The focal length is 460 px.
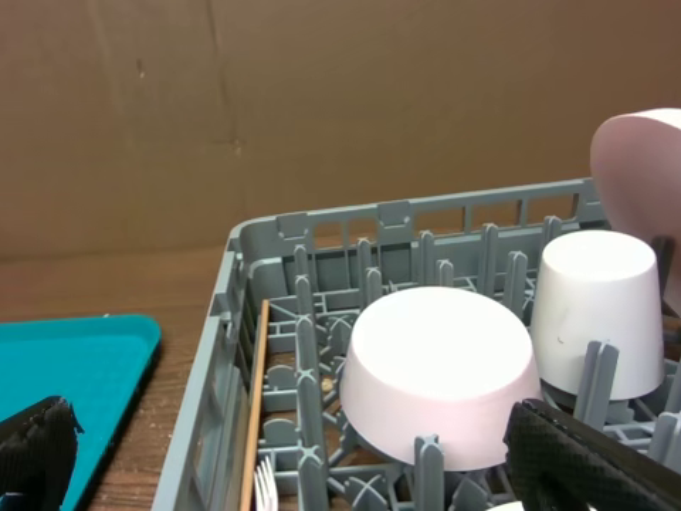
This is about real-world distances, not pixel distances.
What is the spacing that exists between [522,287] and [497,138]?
27.7cm

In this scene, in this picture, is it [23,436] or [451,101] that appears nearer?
[23,436]

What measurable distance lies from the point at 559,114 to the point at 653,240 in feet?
1.038

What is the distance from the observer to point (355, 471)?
27.7 centimetres

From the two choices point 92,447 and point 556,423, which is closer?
point 556,423

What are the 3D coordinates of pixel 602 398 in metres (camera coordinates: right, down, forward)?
(0.145, 0.080, 0.273)

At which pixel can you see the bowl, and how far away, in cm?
[437,371], 24.2 cm

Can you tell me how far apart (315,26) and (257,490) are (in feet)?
1.567

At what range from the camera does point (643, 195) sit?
0.301 m

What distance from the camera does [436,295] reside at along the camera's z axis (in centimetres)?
30.1

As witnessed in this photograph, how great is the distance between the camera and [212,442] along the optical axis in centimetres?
23.0

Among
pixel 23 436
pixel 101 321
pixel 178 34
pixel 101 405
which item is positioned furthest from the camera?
pixel 178 34

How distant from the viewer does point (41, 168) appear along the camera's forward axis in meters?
0.596

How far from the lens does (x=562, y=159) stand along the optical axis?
0.595m

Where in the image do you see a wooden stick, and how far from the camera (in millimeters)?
(257, 383), 348 millimeters

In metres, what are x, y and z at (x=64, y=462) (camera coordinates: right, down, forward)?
(-0.055, 0.041, 0.086)

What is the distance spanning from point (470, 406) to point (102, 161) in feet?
1.854

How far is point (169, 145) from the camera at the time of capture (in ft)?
1.914

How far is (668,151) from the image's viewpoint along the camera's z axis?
260mm
